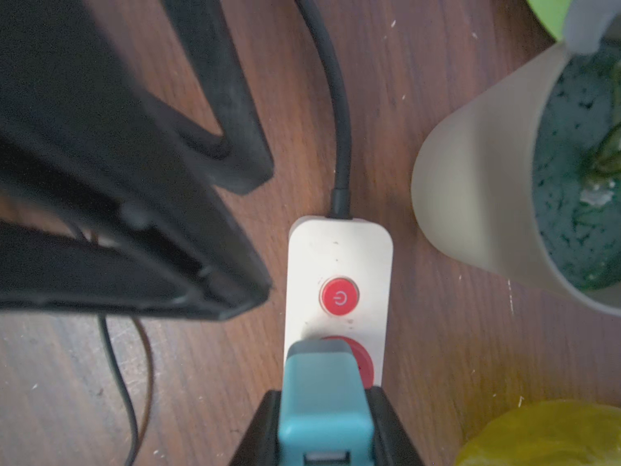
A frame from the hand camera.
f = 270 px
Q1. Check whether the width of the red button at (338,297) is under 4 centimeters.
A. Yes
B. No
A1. A

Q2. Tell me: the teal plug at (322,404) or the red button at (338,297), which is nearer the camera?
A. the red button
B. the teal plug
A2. B

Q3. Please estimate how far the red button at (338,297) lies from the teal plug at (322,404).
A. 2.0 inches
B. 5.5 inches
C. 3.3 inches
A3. A

